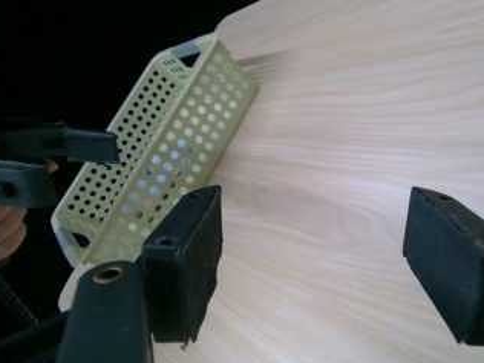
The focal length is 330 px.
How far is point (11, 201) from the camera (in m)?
0.185
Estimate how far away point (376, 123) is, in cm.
27.1
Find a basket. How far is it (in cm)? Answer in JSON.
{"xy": [179, 117], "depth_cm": 36.4}
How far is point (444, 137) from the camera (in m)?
0.226
